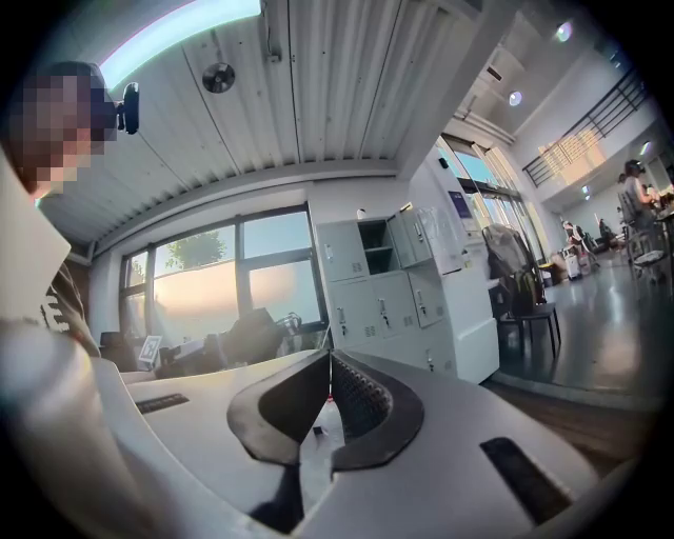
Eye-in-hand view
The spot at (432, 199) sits 184.9 cm from the camera.
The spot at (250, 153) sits 132.7 cm from the camera.
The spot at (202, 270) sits 169.6 cm from the camera.
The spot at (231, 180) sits 151.8 cm from the camera.
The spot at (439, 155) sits 211.7 cm from the camera.
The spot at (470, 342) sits 102.9 cm from the camera.
